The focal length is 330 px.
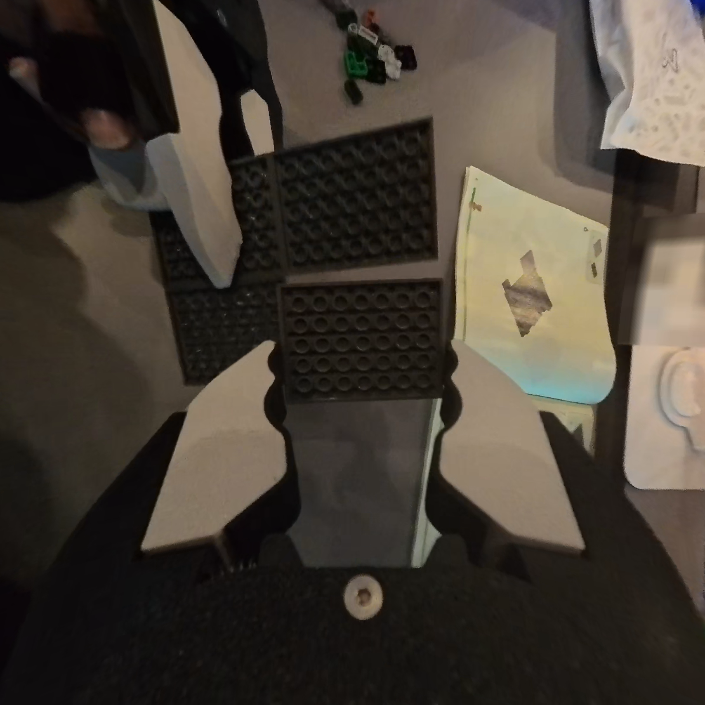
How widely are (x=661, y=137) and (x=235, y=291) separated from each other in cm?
45.0

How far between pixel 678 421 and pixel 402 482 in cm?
33.4

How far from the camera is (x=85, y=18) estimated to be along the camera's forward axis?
4.51 inches

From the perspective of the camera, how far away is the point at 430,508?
0.076m

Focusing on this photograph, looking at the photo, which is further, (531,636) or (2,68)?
(2,68)

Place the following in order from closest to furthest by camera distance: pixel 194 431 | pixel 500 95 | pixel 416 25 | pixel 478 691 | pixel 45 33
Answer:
pixel 478 691, pixel 194 431, pixel 45 33, pixel 416 25, pixel 500 95

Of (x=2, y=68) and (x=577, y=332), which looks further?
(x=577, y=332)

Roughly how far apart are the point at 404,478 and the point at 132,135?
0.260 metres

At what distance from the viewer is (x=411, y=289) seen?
0.423ft

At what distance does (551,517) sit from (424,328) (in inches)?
3.12

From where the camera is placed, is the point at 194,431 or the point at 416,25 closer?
the point at 194,431

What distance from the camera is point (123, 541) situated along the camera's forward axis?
6.1 cm

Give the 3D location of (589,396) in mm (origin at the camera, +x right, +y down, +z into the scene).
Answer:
(224, 41, 305)

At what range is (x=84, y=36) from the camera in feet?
0.375

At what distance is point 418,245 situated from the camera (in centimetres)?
12.7

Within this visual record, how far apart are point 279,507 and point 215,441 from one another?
0.024 m

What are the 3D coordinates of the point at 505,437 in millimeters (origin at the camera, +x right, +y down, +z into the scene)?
(38, 21, 80)

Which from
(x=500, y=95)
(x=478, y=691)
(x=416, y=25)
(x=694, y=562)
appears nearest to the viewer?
(x=478, y=691)

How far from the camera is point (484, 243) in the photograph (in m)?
0.298

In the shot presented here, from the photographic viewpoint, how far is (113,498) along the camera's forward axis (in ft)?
0.224

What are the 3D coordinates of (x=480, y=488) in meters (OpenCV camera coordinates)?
(0.027, 0.029, 0.068)

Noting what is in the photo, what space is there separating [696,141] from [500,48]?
0.774 ft

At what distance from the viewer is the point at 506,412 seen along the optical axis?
0.088 m
